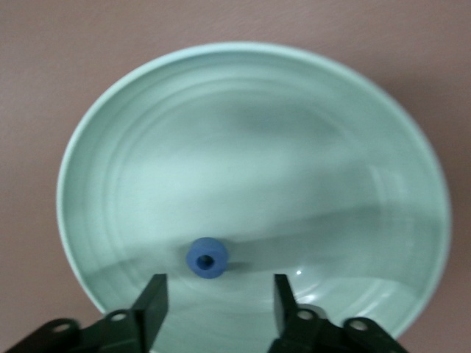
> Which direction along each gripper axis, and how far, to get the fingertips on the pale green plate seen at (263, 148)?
24 mm to the right, then 79 mm up, then 9 mm back
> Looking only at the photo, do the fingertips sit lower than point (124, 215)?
yes
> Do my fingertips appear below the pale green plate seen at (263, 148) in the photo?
yes
